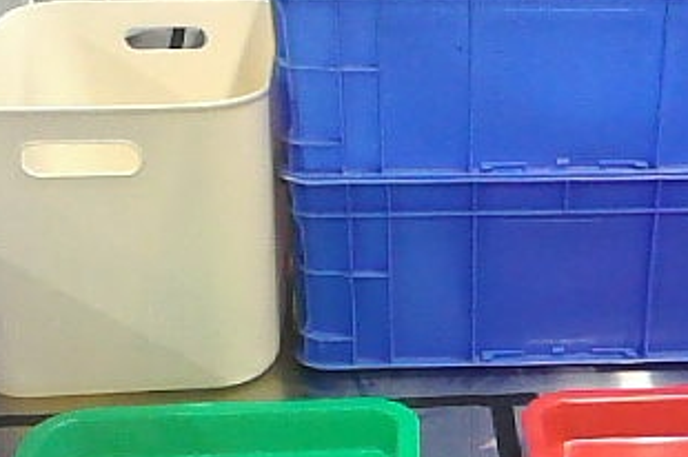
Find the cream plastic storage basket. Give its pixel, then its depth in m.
(103, 189), 0.753 m
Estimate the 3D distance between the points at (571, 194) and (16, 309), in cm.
41.6
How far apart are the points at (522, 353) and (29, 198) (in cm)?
38.1
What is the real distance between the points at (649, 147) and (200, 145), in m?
0.320
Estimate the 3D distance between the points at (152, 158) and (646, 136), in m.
0.350
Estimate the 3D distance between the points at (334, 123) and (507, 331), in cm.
21.3
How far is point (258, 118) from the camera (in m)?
0.761
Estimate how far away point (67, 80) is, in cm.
106.6
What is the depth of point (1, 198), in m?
0.755
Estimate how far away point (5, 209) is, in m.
0.758
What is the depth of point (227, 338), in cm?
81.6
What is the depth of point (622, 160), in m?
0.806
